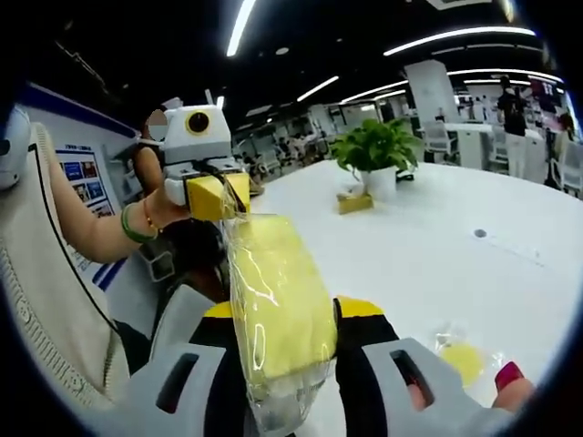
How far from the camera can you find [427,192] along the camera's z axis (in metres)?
0.630

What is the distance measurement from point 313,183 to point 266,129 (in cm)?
477.9

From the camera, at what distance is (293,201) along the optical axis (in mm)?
1043

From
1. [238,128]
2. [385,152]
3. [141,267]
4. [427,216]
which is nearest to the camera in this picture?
[427,216]

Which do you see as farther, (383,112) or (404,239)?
(383,112)

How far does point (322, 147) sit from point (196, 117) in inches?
219.67

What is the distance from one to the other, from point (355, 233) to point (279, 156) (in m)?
5.147

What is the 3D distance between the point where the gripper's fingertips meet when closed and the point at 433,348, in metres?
0.265

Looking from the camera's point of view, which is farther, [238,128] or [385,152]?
[238,128]

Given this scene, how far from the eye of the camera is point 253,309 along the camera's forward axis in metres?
0.074

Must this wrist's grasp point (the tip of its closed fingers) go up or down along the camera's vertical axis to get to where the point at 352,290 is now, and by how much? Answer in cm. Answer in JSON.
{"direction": "down", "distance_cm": 10.5}

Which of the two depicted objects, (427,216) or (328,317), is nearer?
(328,317)

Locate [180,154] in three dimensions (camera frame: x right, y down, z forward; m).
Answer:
(-0.118, -0.065, 0.170)

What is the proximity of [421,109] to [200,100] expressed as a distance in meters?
5.471

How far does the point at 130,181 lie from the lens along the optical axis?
5.623 ft

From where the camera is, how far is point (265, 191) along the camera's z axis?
1470 millimetres

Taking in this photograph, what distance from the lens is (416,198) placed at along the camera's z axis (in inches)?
24.47

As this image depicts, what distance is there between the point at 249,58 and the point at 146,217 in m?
3.782

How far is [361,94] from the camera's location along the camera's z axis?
445.1 centimetres

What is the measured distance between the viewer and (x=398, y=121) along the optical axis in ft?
1.948

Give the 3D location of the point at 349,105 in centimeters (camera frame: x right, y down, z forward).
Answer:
(161.7, -318.0, 471.8)

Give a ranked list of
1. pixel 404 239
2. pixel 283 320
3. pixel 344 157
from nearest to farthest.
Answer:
pixel 283 320 < pixel 404 239 < pixel 344 157

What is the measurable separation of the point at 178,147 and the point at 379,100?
5847mm

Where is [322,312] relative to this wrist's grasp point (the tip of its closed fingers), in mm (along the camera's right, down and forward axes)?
(2, -12, -50)

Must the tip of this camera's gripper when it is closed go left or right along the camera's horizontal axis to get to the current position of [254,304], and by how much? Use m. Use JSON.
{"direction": "left", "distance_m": 0.028}

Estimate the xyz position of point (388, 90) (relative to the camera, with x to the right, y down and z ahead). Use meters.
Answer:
(2.685, -3.524, 4.088)

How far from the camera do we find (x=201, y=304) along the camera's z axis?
1.098ft
